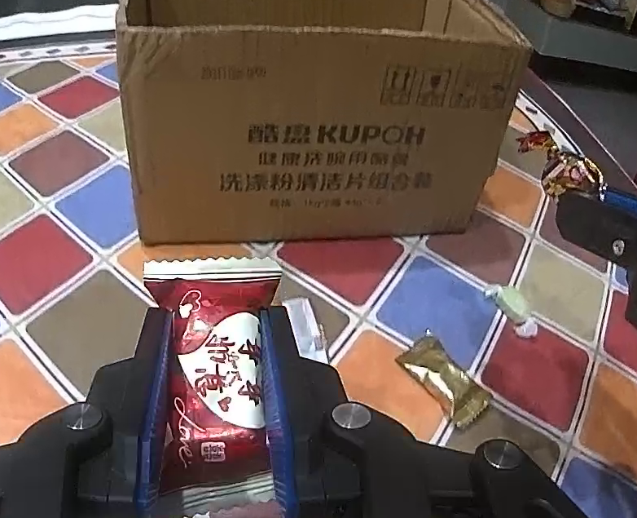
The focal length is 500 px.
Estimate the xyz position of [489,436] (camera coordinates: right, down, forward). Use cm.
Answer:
(9.9, 9.9, 25.8)

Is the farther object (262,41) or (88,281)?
(88,281)

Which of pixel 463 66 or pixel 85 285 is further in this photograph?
pixel 85 285

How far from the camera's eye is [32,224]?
1.017ft

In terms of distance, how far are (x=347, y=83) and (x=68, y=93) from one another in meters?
0.327

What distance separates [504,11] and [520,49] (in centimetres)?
256.3

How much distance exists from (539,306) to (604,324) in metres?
0.057

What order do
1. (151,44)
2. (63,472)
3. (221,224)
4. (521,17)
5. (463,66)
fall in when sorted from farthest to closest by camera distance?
1. (521,17)
2. (221,224)
3. (463,66)
4. (151,44)
5. (63,472)

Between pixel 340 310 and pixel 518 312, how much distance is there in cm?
11.7

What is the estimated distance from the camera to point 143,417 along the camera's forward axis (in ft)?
0.248

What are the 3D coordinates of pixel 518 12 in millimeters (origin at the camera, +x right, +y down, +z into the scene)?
(1068, -1171, 2171)

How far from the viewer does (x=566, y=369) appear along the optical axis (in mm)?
292

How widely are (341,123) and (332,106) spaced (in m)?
0.013

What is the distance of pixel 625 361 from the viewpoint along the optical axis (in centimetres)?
30.0

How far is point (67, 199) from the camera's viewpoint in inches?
13.04

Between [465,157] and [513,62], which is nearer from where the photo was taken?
[513,62]

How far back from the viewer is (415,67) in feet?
0.804

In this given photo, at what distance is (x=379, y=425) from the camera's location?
0.260 ft

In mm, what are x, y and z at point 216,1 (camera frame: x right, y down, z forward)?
(-70, -188, 328)

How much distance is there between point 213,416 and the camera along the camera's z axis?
98 mm

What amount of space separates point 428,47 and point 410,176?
0.088 metres

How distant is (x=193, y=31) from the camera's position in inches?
8.20

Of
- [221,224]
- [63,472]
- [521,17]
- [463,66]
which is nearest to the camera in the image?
[63,472]
